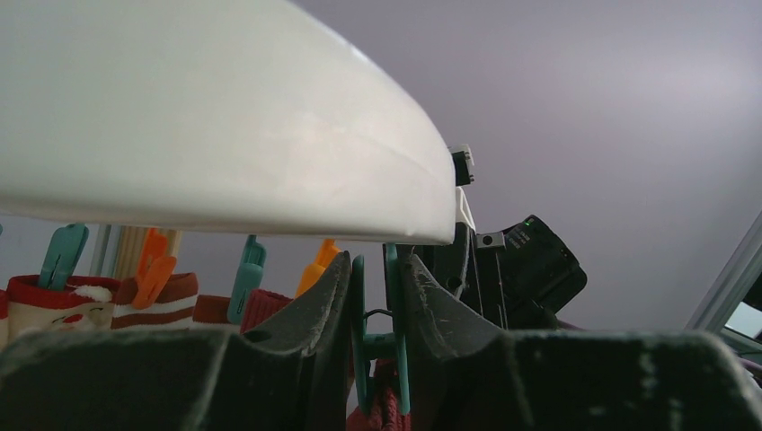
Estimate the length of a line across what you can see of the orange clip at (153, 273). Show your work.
Real size ≈ 5.3 cm
Edges: (143, 308), (164, 237)
Size in the image = sqrt((164 - 143)^2 + (308 - 237)^2) = 74 px
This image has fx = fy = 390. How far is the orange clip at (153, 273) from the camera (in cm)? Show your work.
Depth = focal length * real size / size in the image = 390 * 5.3 / 74 = 27.9 cm
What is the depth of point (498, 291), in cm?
24.7
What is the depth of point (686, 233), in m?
0.662
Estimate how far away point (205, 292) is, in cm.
70.2
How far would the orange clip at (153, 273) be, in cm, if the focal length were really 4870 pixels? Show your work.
Depth = focal length * real size / size in the image = 4870 * 5.3 / 74 = 348.8 cm
